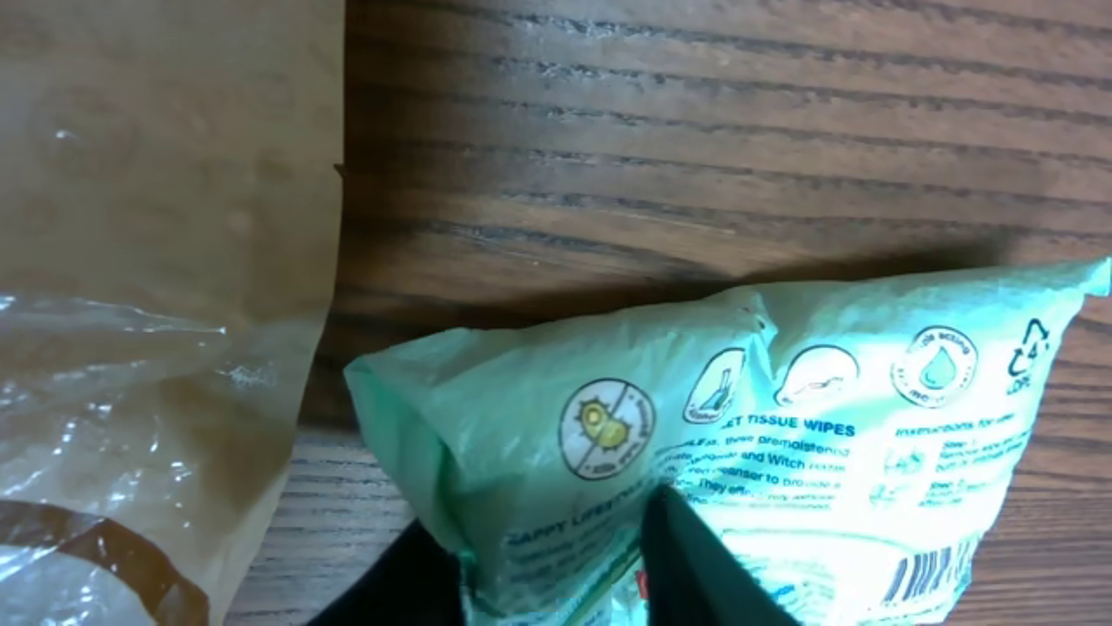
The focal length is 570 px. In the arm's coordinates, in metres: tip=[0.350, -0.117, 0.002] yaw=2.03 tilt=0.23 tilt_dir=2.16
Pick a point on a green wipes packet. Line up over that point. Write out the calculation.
Green wipes packet: pixel (824, 402)
Going straight down, the gripper lands at: (552, 513)
Gap right in the picture ≈ 0.039 m
Gap up in the picture ≈ 0.023 m
Picture right, in the arm's axes = (cos(yaw), sin(yaw)) = (cos(2.03), sin(2.03)) = (-0.443, 0.896)
Picture up, in the arm's axes = (-sin(yaw), cos(yaw)) = (-0.896, -0.443)
Move = gap right * picture right + gap up * picture up = 0.039 * (-0.443, 0.896) + 0.023 * (-0.896, -0.443) = (-0.038, 0.025) m
Goal = tip + move = (0.350, -0.117) + (-0.038, 0.025) = (0.312, -0.092) m
Distance to move = sqrt((-0.038)^2 + 0.025^2) = 0.045 m
Lined up already (within 0.02 m)? 0.045 >= 0.02, so no
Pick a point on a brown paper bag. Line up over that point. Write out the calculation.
Brown paper bag: pixel (171, 112)
Going straight down, the gripper lands at: (552, 513)
Gap right in the picture ≈ -0.041 m
Gap up in the picture ≈ 0.065 m
Picture right, in the arm's axes = (cos(yaw), sin(yaw)) = (cos(2.03), sin(2.03)) = (-0.443, 0.896)
Picture up, in the arm's axes = (-sin(yaw), cos(yaw)) = (-0.896, -0.443)
Move = gap right * picture right + gap up * picture up = -0.041 * (-0.443, 0.896) + 0.065 * (-0.896, -0.443) = (-0.040, -0.066) m
Goal = tip + move = (0.350, -0.117) + (-0.040, -0.066) = (0.310, -0.183) m
Distance to move = sqrt((-0.040)^2 + (-0.066)^2) = 0.077 m
Lined up already (within 0.02 m)? 0.077 >= 0.02, so no
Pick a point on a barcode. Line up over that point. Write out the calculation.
Barcode: pixel (932, 571)
Going straight down, the gripper lands at: (552, 513)
Gap right in the picture ≈ 0.071 m
Gap up in the picture ≈ -0.017 m
Picture right, in the arm's axes = (cos(yaw), sin(yaw)) = (cos(2.03), sin(2.03)) = (-0.443, 0.896)
Picture up, in the arm's axes = (-sin(yaw), cos(yaw)) = (-0.896, -0.443)
Move = gap right * picture right + gap up * picture up = 0.071 * (-0.443, 0.896) + (-0.017) * (-0.896, -0.443) = (-0.016, 0.071) m
Goal = tip + move = (0.350, -0.117) + (-0.016, 0.071) = (0.334, -0.046) m
Distance to move = sqrt((-0.016)^2 + 0.071^2) = 0.073 m
Lined up already (within 0.02 m)? 0.073 >= 0.02, so no
